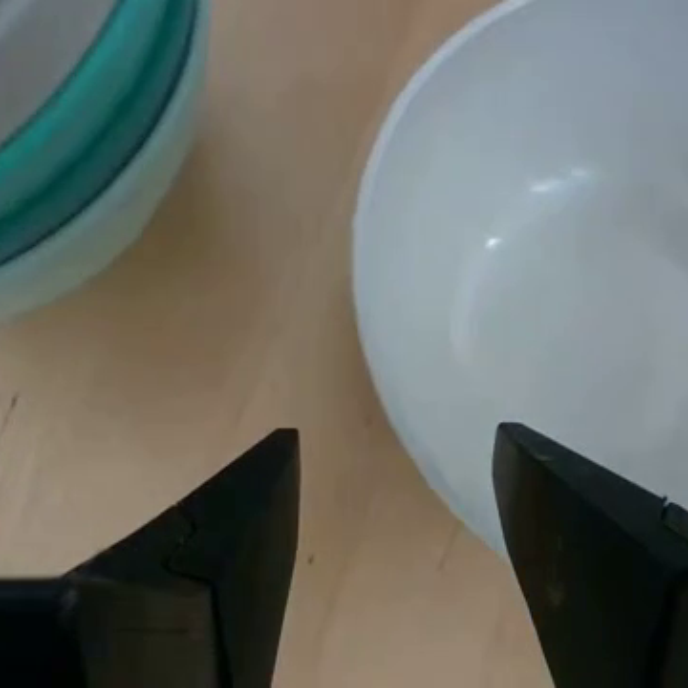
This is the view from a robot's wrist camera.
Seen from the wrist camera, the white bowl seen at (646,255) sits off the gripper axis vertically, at 2 cm up.
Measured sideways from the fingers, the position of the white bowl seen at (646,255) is 9 cm right.
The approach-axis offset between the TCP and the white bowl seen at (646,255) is 9 cm.
